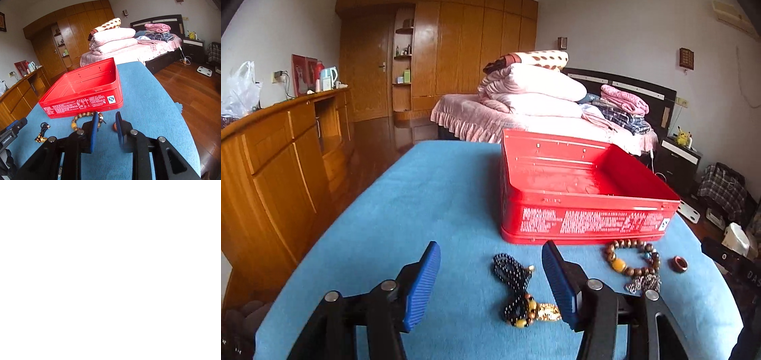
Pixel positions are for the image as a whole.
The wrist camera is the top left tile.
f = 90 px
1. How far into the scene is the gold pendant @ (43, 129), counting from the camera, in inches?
I'd say 8 inches.
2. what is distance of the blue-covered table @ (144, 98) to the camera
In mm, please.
Depth: 217 millimetres.
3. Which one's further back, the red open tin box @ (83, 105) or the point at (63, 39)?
That would be the point at (63, 39).
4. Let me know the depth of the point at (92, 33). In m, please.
Roughly 1.03 metres from the viewpoint.
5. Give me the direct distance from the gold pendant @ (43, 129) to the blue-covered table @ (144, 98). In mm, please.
It comes to 292 millimetres.
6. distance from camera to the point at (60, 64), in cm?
Roughly 337 centimetres.
